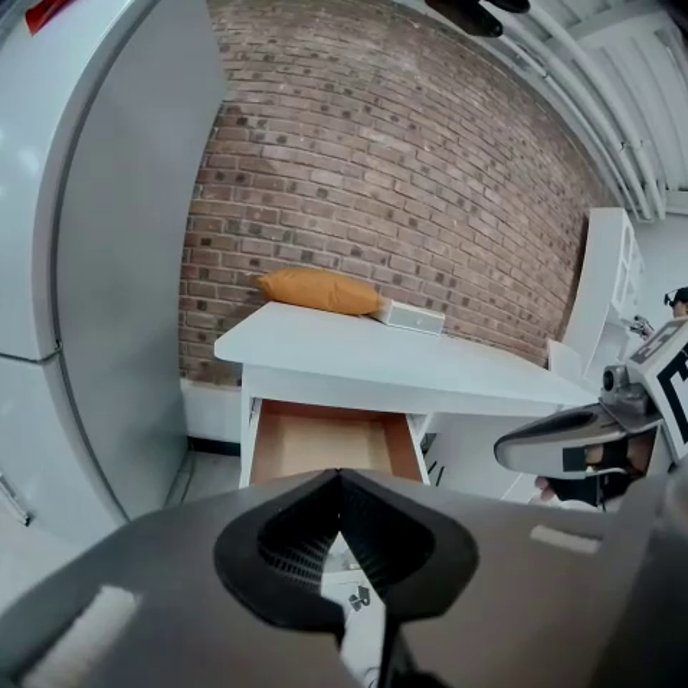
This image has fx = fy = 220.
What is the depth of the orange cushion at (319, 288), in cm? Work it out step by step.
Actual size ≈ 36.2 cm
Edge pixels: (260, 278), (380, 300)
Size in the image = √((380 − 260)² + (300 − 278)²) = 122 px
Depth = focal length × actual size ÷ size in the image = 220 × 36.2 ÷ 122 = 65.3 cm
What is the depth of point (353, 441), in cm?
45.4
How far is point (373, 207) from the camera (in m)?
0.70
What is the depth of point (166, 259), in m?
0.49
